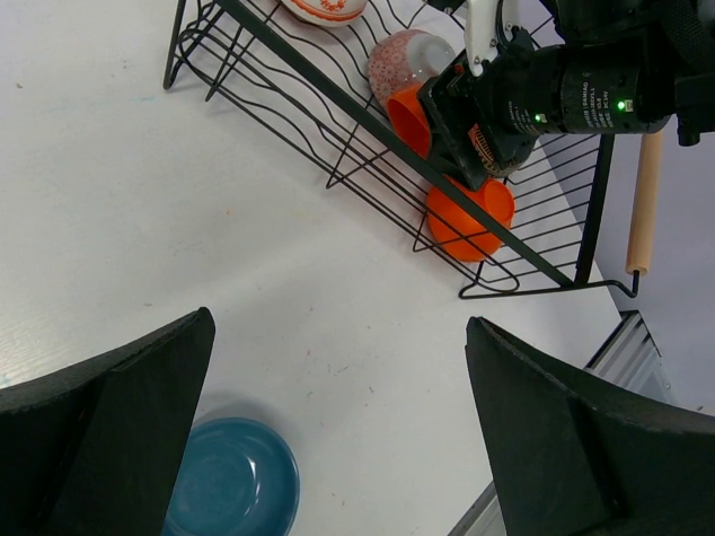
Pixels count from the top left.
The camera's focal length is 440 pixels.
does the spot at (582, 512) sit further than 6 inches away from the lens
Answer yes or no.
No

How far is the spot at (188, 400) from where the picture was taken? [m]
0.128 metres

